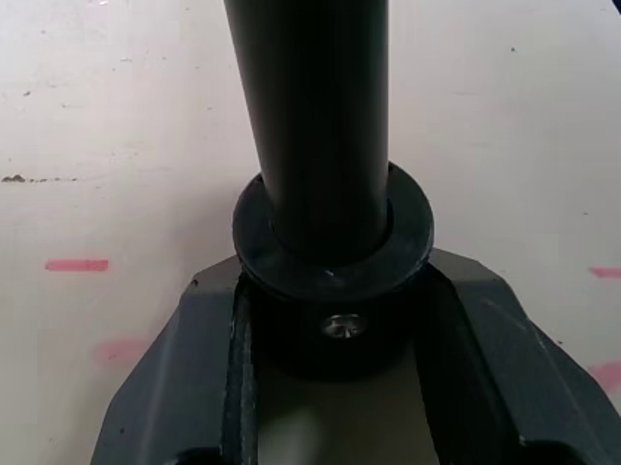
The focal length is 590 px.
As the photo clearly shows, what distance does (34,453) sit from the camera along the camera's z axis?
8.6 centimetres

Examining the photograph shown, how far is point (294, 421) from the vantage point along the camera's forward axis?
0.091 meters

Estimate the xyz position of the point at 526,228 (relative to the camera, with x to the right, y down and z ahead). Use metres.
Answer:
(0.042, -0.001, 0.117)

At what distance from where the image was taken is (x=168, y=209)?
0.372ft

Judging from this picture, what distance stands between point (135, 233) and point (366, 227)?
5.2cm

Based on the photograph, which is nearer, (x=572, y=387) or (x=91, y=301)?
(x=572, y=387)

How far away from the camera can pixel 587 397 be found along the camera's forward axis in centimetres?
6.5

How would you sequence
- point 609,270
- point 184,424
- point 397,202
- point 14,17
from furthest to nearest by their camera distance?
point 14,17 > point 609,270 > point 397,202 > point 184,424

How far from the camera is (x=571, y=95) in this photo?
0.144m

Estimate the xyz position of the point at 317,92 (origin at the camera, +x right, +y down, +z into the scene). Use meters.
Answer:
(0.001, -0.015, 0.061)

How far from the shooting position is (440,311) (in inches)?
3.10

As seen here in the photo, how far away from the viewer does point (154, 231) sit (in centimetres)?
11.0

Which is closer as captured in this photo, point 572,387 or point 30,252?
point 572,387

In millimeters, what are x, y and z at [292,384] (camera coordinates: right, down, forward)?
(-3, 24, 94)

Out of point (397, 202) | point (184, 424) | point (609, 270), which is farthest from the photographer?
point (609, 270)

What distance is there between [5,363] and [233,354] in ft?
0.157

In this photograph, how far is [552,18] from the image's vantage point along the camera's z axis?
16.3 centimetres

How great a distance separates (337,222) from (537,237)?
0.190ft

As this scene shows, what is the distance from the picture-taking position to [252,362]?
0.279 feet

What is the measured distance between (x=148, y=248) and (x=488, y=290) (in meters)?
0.061

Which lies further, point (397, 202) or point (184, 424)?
point (397, 202)

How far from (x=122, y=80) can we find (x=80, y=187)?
3.3 cm

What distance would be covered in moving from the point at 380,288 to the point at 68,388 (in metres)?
0.053
